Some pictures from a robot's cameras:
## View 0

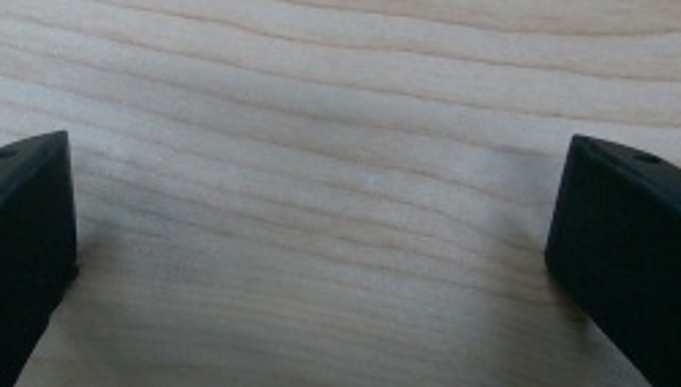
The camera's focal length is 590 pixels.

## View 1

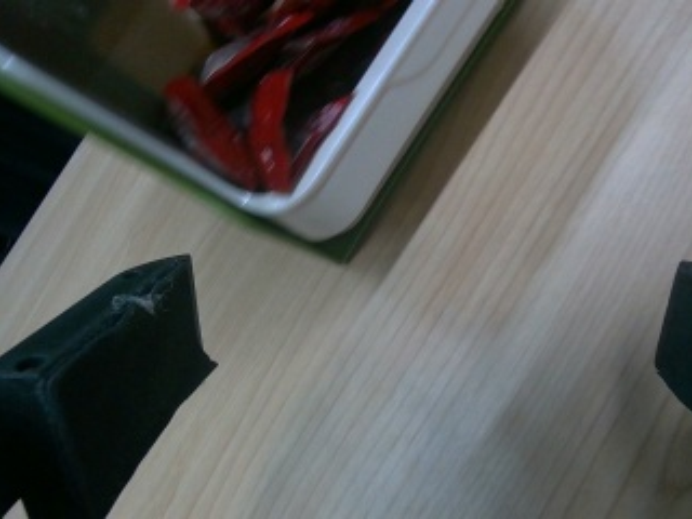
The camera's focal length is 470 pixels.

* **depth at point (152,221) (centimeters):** 29.3
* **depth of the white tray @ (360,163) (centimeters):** 11.8
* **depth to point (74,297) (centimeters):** 32.3
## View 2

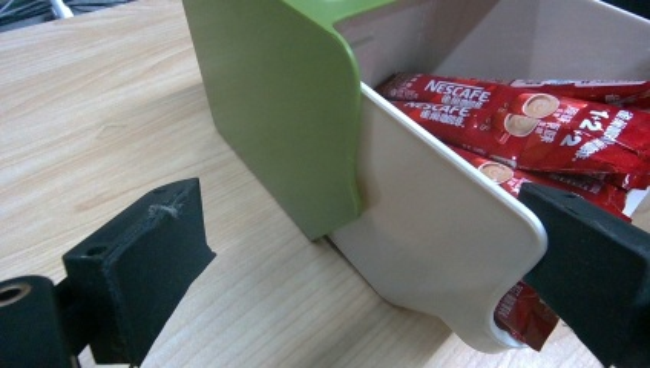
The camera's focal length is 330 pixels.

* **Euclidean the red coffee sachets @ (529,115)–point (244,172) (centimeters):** 16.8
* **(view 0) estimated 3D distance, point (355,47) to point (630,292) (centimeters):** 6.7
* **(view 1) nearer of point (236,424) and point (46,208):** point (236,424)
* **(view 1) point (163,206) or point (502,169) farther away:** point (163,206)
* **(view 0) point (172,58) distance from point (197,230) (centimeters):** 3.7
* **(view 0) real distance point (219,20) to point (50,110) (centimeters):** 3.9
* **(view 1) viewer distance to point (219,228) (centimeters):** 24.5
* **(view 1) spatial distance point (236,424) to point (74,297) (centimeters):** 19.4
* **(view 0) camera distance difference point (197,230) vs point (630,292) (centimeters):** 2.2
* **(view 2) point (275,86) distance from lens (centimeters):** 13.7
